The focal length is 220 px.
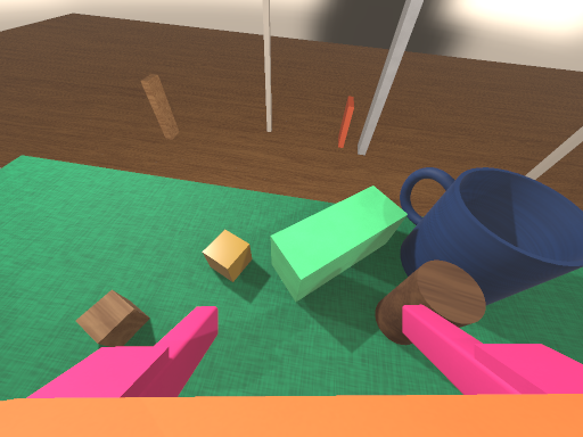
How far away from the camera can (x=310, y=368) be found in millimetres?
160

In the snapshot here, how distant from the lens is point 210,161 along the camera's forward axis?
5.063 feet

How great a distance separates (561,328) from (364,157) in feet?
5.31

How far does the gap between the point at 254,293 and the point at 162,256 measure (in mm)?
96

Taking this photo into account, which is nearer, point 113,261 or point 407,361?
point 407,361

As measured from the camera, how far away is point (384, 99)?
1361 mm

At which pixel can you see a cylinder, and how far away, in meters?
(435, 294), 0.126 meters

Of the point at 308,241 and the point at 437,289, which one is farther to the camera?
the point at 308,241

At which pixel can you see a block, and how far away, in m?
(333, 240), 0.171 m

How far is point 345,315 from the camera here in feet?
0.60

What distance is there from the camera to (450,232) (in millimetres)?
157

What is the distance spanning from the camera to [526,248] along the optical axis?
0.18m

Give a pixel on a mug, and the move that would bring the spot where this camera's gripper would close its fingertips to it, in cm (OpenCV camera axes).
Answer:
[503,214], offset (17.7, -6.0, 7.1)

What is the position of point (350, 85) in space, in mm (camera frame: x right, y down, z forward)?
(668, -1512, 2496)

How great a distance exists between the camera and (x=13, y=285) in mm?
185

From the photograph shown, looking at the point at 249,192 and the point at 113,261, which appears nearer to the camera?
the point at 113,261

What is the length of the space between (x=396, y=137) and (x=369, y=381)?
2.08 metres

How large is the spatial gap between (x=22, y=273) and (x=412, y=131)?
2.35 meters

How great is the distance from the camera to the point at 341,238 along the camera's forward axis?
173 mm

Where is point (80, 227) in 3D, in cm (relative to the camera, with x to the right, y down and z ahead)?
(-21.5, 0.9, 22.3)
